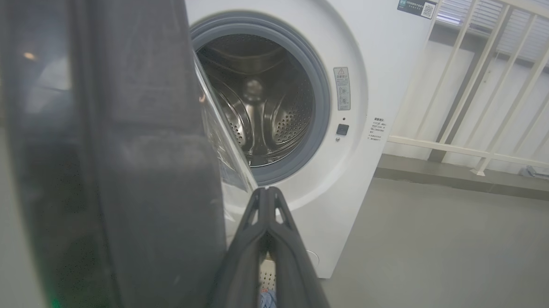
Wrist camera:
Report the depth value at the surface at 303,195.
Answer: Close to 524 millimetres.
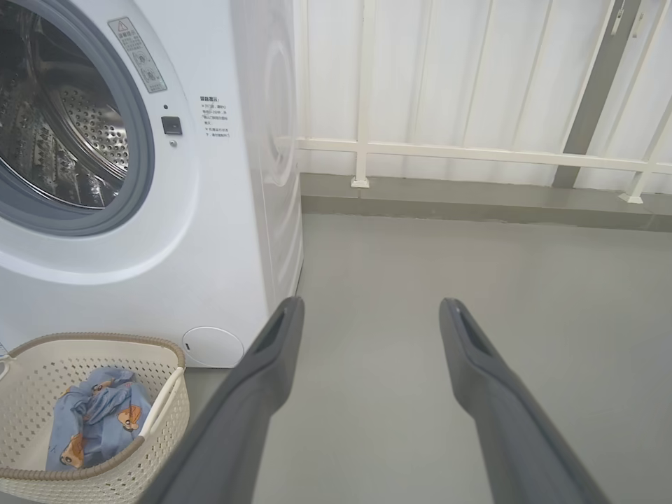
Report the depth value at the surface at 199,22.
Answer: Close to 386 millimetres.
